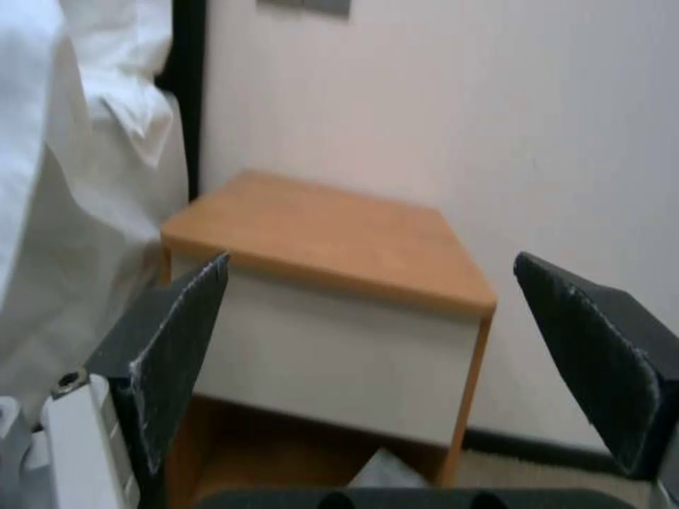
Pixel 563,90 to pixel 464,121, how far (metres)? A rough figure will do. 0.18 m
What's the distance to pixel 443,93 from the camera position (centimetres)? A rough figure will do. 64 cm
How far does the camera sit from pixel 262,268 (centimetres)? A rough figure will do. 37 cm
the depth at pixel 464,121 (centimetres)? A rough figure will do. 65 cm
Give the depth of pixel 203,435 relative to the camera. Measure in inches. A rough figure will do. 23 in
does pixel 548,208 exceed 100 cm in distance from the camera no
